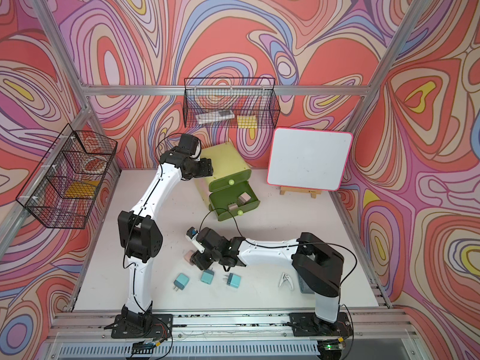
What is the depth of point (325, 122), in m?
1.05
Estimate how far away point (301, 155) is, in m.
1.02
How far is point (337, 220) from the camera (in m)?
1.02
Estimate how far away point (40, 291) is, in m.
0.70
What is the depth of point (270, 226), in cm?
99.2
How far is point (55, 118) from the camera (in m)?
0.78
